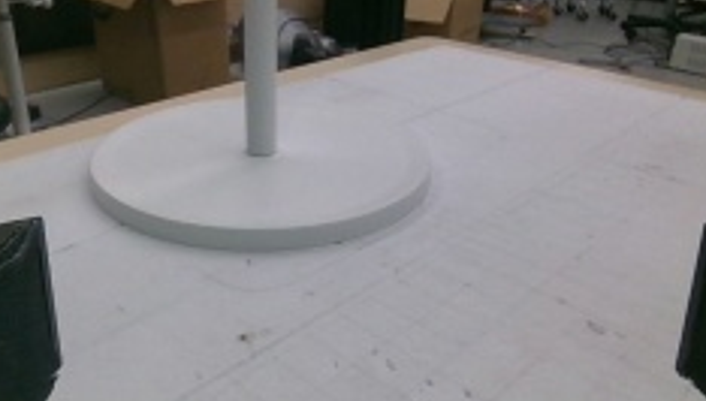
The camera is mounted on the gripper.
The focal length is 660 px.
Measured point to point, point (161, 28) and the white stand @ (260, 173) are 192.7 cm apart.
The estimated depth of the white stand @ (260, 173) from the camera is 38.4 cm.
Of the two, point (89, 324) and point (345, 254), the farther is point (345, 254).
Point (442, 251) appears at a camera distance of 33.7 cm.
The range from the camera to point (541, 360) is 26.3 cm.
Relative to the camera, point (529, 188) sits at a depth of 41.1 cm.
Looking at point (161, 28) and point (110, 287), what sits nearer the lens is point (110, 287).
